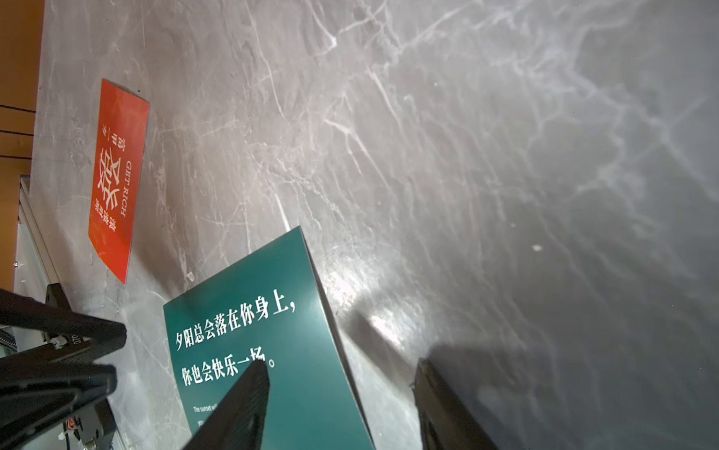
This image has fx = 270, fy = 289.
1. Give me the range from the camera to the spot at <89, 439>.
Roughly 258 millimetres.
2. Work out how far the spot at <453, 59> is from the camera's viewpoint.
Roughly 90 millimetres.
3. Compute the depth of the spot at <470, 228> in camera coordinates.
Roughly 91 millimetres.
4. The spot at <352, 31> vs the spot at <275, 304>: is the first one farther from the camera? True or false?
False.
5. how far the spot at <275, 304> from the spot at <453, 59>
Roughly 121 millimetres.
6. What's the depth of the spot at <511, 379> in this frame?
Roughly 88 millimetres.
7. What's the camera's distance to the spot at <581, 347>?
Roughly 80 millimetres.
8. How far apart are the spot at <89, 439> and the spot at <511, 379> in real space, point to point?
Roughly 393 millimetres.
